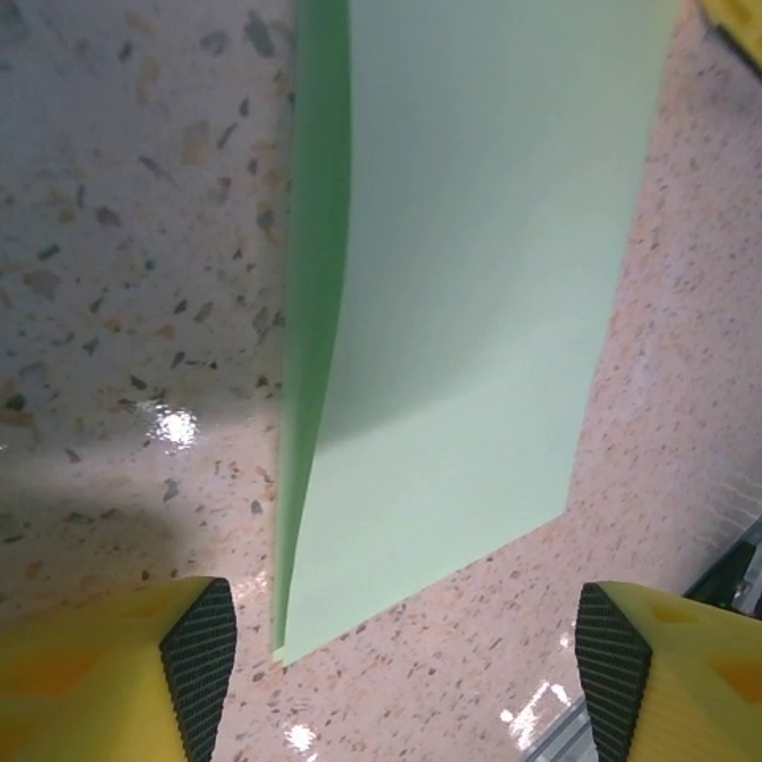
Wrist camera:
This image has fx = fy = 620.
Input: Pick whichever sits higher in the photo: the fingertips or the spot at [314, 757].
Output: The fingertips.
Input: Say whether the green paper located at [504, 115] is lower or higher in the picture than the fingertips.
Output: Higher.
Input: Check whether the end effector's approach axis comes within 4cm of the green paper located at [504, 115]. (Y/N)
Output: N.
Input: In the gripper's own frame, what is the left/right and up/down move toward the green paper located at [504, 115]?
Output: Right by 1.6cm, then up by 6.5cm.
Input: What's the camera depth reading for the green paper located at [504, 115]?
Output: Approximately 10.7cm.
